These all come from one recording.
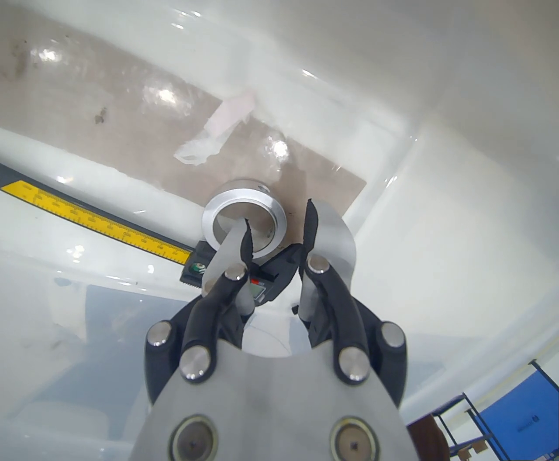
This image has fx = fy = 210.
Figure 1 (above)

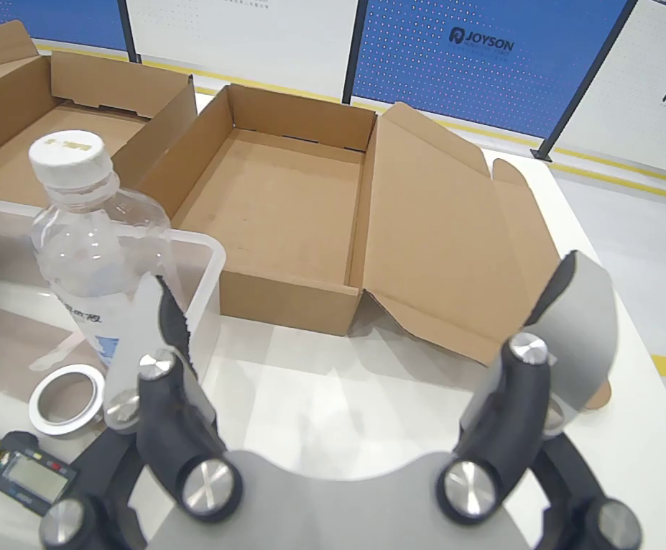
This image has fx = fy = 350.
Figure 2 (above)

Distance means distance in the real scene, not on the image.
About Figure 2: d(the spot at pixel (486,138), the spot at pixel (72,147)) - 2.333 m
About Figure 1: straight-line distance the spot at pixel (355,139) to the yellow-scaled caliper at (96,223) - 0.159 m
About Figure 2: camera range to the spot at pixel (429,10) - 1.587 m
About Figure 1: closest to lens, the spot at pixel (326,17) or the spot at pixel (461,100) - The spot at pixel (326,17)
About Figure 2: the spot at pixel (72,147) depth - 0.146 m
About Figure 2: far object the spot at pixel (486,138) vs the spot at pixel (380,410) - The spot at pixel (486,138)
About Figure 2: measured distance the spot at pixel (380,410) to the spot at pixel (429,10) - 1.977 m
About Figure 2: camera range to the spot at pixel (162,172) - 0.347 m
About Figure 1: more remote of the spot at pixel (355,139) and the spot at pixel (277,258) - The spot at pixel (277,258)
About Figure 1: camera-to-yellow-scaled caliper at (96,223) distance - 0.118 m
